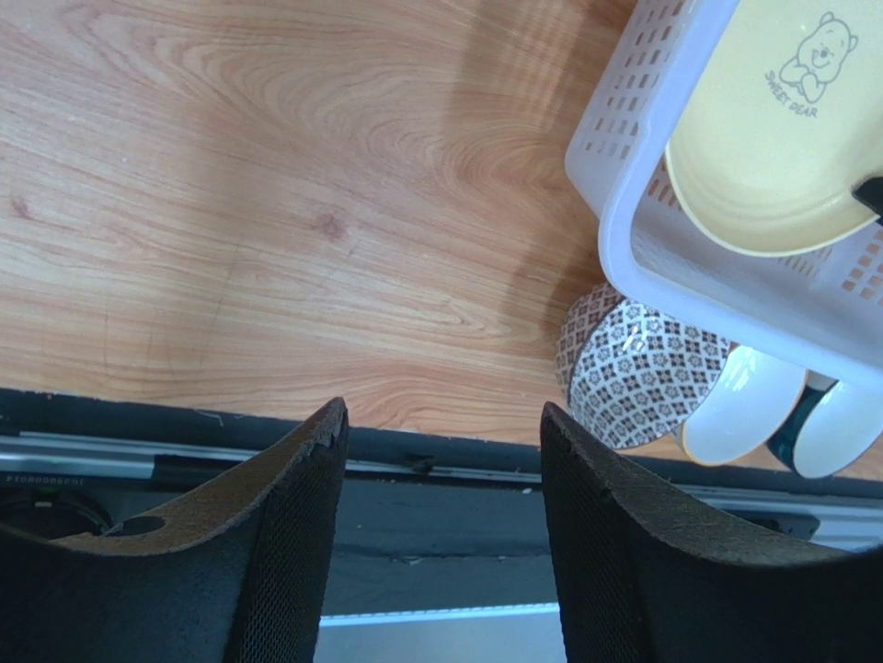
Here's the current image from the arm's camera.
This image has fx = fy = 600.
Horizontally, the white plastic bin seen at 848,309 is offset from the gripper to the right.
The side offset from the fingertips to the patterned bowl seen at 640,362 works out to 4 inches right.
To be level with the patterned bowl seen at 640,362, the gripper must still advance 5 inches.
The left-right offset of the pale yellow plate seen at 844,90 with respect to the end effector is 9 inches right.
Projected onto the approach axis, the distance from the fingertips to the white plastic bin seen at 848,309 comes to 9 inches.
